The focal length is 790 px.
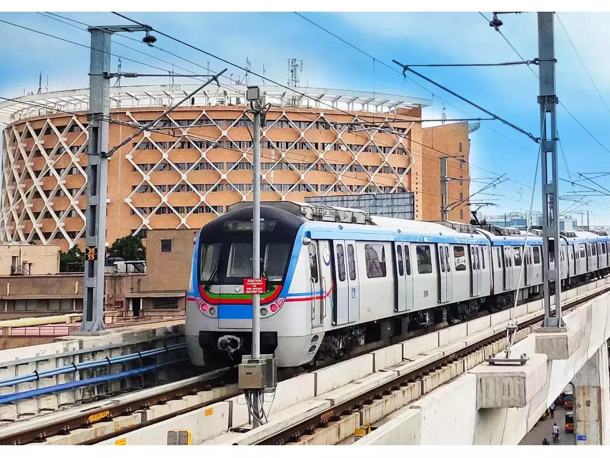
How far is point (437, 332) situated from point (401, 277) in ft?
6.53

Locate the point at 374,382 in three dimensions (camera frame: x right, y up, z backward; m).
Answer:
(1.19, -2.61, -13.49)

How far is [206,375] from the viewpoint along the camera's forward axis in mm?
14332

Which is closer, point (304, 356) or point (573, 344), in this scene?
point (304, 356)

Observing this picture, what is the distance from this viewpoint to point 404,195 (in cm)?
5168

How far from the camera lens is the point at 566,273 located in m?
32.1

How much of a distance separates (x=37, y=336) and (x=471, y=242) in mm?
13490

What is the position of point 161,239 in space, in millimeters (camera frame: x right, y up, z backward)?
(-7272, -556, -40548)

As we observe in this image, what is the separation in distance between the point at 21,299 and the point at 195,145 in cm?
3610

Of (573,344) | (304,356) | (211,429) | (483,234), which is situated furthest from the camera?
(483,234)

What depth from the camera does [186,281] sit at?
39077 millimetres

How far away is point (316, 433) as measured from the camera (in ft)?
33.9

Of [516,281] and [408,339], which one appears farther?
[516,281]

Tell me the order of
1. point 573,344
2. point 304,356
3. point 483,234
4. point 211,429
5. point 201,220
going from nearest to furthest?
point 211,429 < point 304,356 < point 573,344 < point 483,234 < point 201,220

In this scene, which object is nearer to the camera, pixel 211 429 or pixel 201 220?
pixel 211 429

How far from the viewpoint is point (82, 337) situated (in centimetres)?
1484

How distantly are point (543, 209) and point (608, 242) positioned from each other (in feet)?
103

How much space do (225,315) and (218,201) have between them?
215 feet

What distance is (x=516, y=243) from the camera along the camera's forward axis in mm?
30356

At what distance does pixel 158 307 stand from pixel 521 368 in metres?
28.6

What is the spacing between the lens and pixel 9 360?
486 inches

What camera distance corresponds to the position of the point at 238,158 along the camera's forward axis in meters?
77.5

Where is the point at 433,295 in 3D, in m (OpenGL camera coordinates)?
(3.36, -1.73, -20.65)
